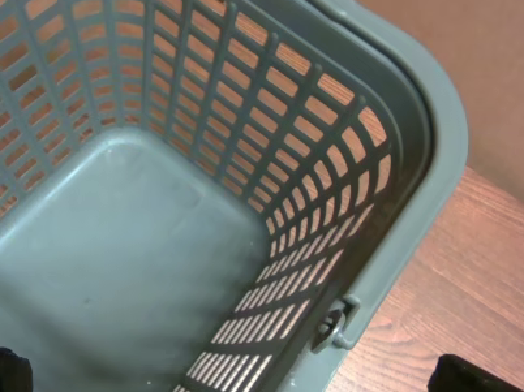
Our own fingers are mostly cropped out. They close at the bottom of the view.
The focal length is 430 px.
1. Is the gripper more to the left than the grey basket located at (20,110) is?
no
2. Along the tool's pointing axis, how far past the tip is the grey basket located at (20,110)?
27.8 cm
